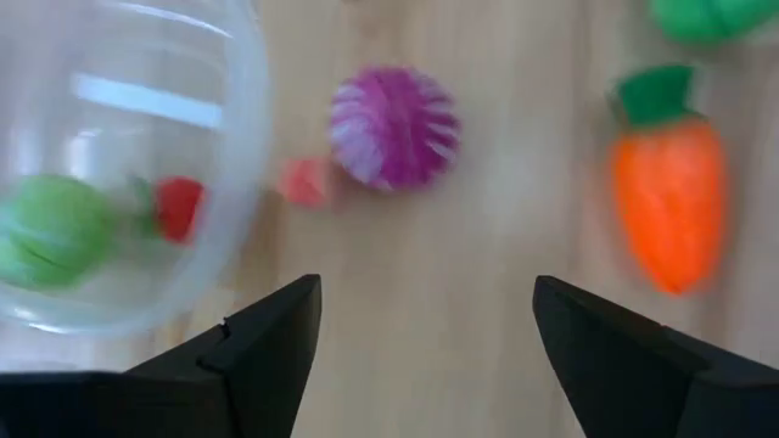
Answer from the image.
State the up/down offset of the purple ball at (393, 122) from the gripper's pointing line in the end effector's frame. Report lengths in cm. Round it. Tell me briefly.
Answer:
Offset is 4 centimeters up.
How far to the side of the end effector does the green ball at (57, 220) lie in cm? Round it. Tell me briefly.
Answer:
15 centimeters to the left, approximately.
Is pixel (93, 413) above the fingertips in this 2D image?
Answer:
No.
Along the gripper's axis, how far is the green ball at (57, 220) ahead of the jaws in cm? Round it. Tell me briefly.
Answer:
Around 6 centimeters to go.
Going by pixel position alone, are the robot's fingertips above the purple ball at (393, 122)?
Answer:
No.
